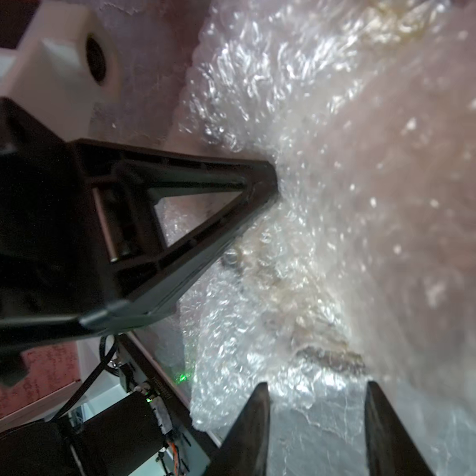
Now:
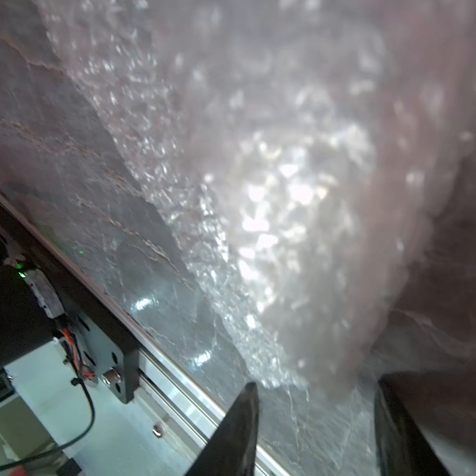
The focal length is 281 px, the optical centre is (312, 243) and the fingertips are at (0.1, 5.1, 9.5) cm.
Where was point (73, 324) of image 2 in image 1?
[178, 439]
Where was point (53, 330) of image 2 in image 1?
[163, 442]
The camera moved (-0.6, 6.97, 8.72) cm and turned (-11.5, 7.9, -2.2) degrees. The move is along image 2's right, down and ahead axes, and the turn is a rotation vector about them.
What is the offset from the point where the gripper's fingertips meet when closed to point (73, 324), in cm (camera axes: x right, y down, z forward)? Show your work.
In image 1: (178, 439)
Lens distortion: small
Without the rotation = (178, 439) rotated by (11.5, -7.9, 2.2) degrees = (139, 370)
Disparity in x = 139 - 73 = 66 px
Pixels from centre = 139 - 312 = -173 px
Depth = (focal length · move right - pixels from centre · move ahead) / disparity = (281 · (-0.6) - (-173) · 8.72) / 66 = (-168.6 - (-1508.56)) / 66 = 1339.96 / 66 = 20.3 cm
Right of the camera ≈ -17.3 cm
Down from the camera ≈ 5.5 cm
Offset = (right, down, depth) - fingertips = (-17.3, 5.5, 20.3) - (0.1, 5.1, 9.5) = (-17.4, 0.4, 10.8) cm
Between the fingers? no
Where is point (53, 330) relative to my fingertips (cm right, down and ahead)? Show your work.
In image 1: (163, 442)
Lens distortion: small
Without the rotation = (163, 442) rotated by (11.5, -7.9, 2.2) degrees = (124, 373)
Disparity in x = 124 - 53 = 71 px
Pixels from centre = 124 - 312 = -188 px
Depth = (focal length · move right - pixels from centre · move ahead) / disparity = (281 · (-0.6) - (-188) · 8.72) / 71 = (-168.6 - (-1639.36)) / 71 = 1470.76 / 71 = 20.7 cm
Right of the camera ≈ -19.2 cm
Down from the camera ≈ 6.0 cm
Offset = (right, down, depth) - fingertips = (-19.2, 6.0, 20.7) - (0.1, 5.1, 9.5) = (-19.3, 0.9, 11.2) cm
Between the fingers? no
